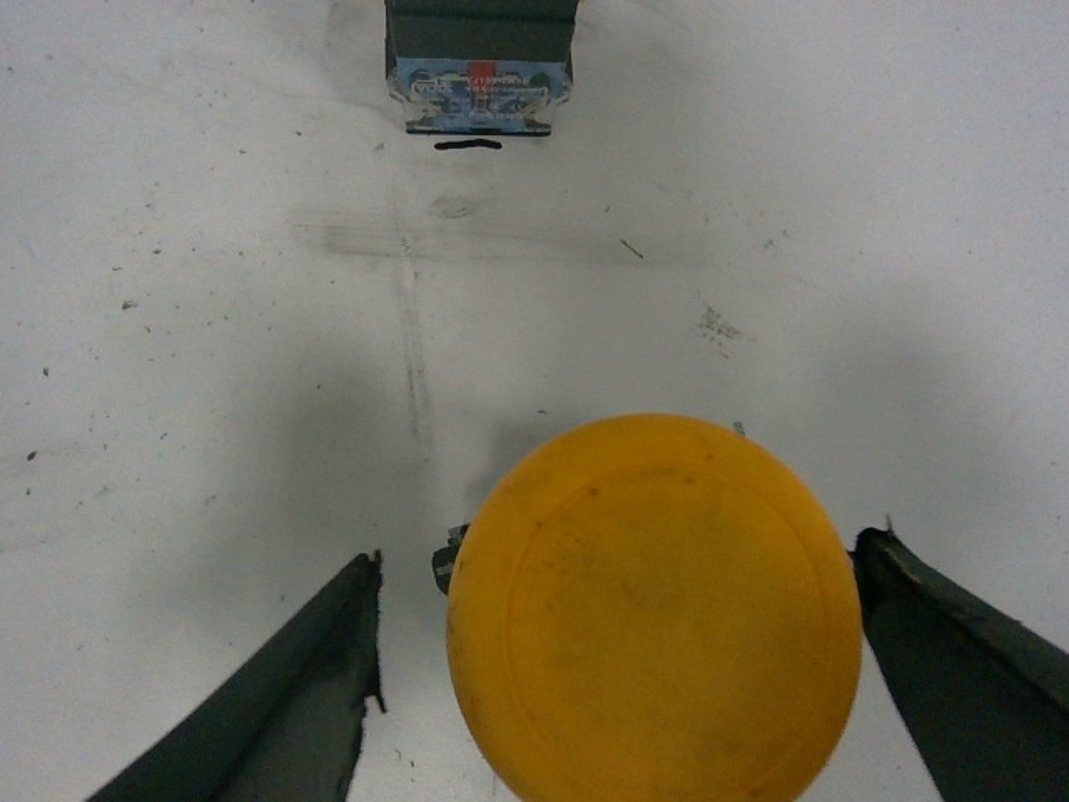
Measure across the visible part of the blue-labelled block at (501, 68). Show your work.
True size ≈ 3.6 cm
Endpoints: (385, 68), (572, 68)
Apparent size = 572 − 385 = 187 px
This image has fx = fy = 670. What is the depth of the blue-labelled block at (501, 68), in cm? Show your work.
Depth = focal length × true size ÷ apparent size = 670 × 3.6 ÷ 187 = 12.9 cm
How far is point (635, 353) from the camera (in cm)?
14.7
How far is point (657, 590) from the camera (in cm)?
7.4
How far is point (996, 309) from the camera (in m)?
0.160
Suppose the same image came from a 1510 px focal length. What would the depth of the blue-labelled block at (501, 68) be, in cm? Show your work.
Depth = focal length × true size ÷ apparent size = 1510 × 3.6 ÷ 187 = 29.1 cm
